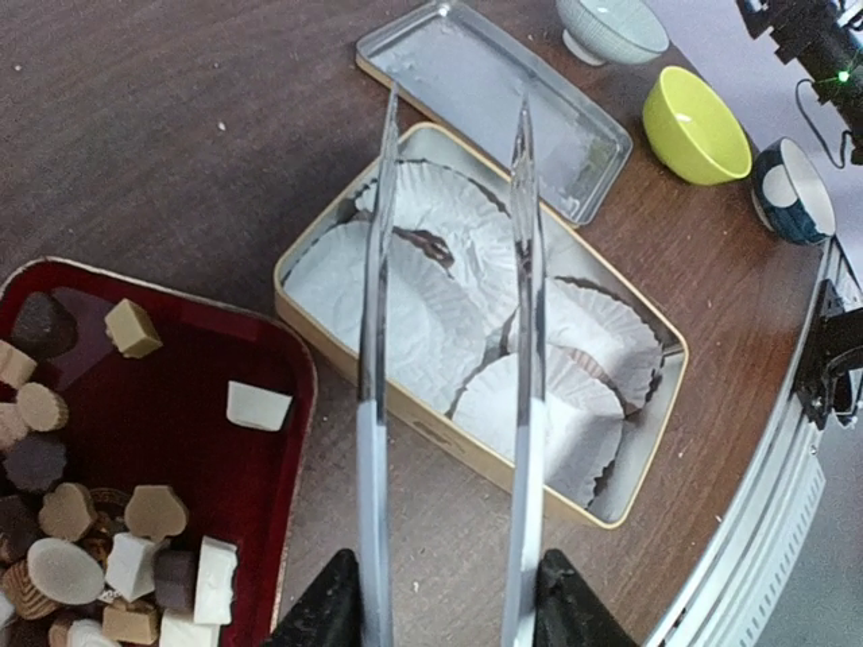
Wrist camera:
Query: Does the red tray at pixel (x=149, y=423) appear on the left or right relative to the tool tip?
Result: Left
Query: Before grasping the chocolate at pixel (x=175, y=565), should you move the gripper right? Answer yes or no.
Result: No
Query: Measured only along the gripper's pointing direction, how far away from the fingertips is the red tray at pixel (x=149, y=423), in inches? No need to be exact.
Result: 3 in
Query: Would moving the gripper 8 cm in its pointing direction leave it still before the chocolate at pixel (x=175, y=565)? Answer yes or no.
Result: No
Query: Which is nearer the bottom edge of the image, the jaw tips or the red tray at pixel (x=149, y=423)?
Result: The jaw tips
